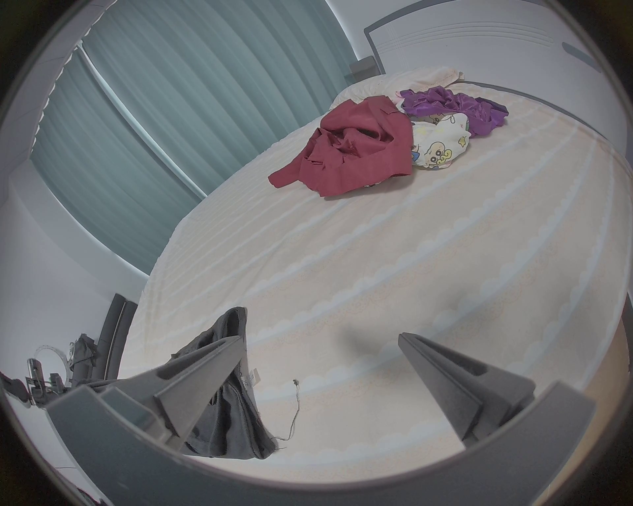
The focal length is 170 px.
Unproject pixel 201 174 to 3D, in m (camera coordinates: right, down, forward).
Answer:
(-1.021, -0.706, 1.262)

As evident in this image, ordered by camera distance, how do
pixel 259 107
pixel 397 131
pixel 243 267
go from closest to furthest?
pixel 397 131 < pixel 243 267 < pixel 259 107

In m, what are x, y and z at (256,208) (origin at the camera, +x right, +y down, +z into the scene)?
(-0.171, -0.128, 0.461)

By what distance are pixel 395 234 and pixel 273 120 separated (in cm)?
148.0

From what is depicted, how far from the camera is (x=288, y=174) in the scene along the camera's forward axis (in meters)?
0.424

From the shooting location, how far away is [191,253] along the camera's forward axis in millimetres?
552

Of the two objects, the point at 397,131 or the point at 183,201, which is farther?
the point at 183,201

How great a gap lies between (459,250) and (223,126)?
1.628 metres

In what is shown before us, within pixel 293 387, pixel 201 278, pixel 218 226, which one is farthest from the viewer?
pixel 218 226

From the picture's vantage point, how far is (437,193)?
203 mm

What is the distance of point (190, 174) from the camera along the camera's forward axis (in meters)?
1.227

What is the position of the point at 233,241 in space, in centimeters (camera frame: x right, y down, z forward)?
(-21.3, -3.1, 41.3)

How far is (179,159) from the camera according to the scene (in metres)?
1.108

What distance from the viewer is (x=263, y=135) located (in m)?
1.210

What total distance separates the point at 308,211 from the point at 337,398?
288mm

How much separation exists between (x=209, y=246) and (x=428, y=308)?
1.841 ft

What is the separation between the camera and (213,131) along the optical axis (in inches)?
41.81

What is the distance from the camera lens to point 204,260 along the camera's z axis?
0.446 meters

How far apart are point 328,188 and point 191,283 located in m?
0.440

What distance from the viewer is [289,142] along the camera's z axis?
811 millimetres

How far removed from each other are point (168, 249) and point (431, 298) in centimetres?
130.6

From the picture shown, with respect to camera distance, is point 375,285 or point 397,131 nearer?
point 375,285
